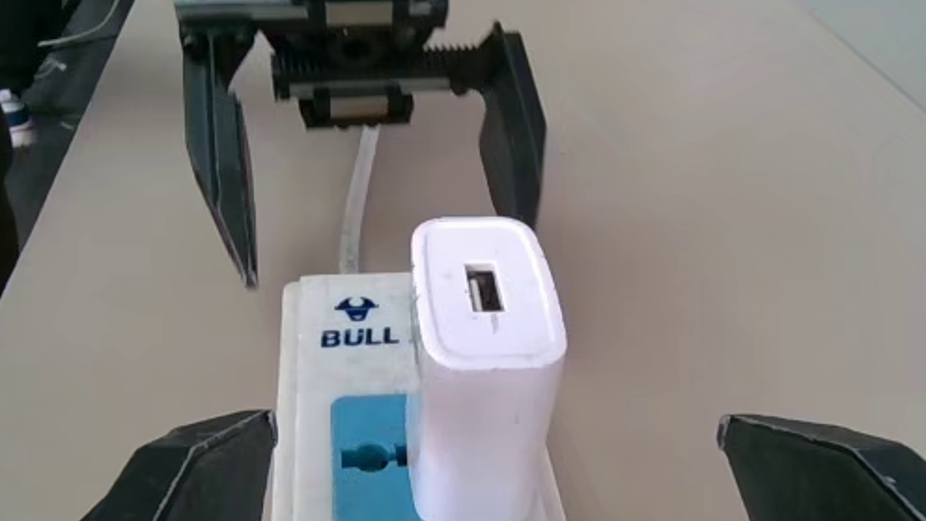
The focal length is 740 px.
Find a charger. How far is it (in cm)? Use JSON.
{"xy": [488, 372], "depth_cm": 11.5}
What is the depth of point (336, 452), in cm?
15.2
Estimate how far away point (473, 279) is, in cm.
12.9
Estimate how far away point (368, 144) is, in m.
0.291
